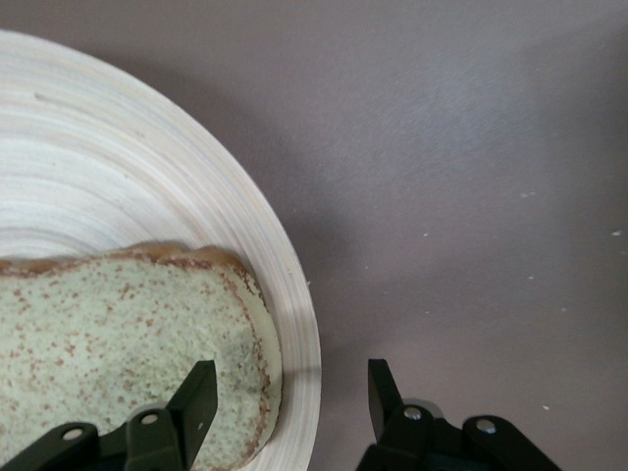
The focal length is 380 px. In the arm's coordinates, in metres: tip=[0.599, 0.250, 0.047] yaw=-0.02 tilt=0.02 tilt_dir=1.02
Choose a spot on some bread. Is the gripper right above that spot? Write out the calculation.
Bread: pixel (105, 331)
Going straight down, the gripper lands at: (292, 366)
Error right in the picture ≈ -0.085 m
Error up in the picture ≈ 0.017 m
Picture right, in the arm's axes = (cos(yaw), sin(yaw)) = (cos(-0.02), sin(-0.02)) = (1.000, -0.020)
Picture up, in the arm's axes = (-sin(yaw), cos(yaw)) = (0.020, 1.000)
Move = error right × picture right + error up × picture up = -0.085 × (1.000, -0.020) + 0.017 × (0.020, 1.000) = (-0.085, 0.019) m
Goal = tip + move = (0.599, 0.250) + (-0.085, 0.019) = (0.514, 0.269) m
Distance to move = √((-0.085)² + 0.019²) = 0.087 m
Lined up (within 0.02 m)? 0.087 ≥ 0.02, so no
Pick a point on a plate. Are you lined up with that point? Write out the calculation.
Plate: pixel (108, 167)
Going straight down, the gripper lands at: (292, 366)
Error right in the picture ≈ -0.083 m
Error up in the picture ≈ 0.091 m
Picture right, in the arm's axes = (cos(yaw), sin(yaw)) = (cos(-0.02), sin(-0.02)) = (1.000, -0.020)
Picture up, in the arm's axes = (-sin(yaw), cos(yaw)) = (0.020, 1.000)
Move = error right × picture right + error up × picture up = -0.083 × (1.000, -0.020) + 0.091 × (0.020, 1.000) = (-0.081, 0.093) m
Goal = tip + move = (0.599, 0.250) + (-0.081, 0.093) = (0.518, 0.343) m
Distance to move = √((-0.081)² + 0.093²) = 0.123 m
Lined up (within 0.02 m)? 0.123 ≥ 0.02, so no
